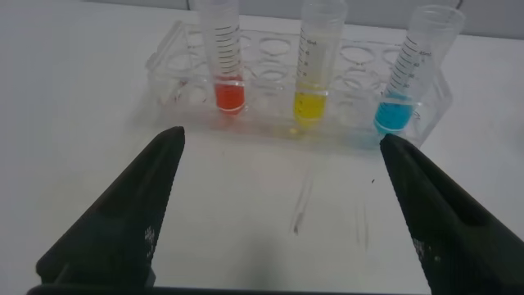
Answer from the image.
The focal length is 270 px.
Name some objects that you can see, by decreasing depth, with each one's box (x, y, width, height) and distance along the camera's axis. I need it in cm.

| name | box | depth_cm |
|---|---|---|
| tube with red liquid | [196, 0, 49, 115] | 18.3 |
| tube with yellow liquid | [294, 0, 53, 127] | 17.4 |
| tube with blue liquid | [374, 5, 91, 129] | 16.6 |

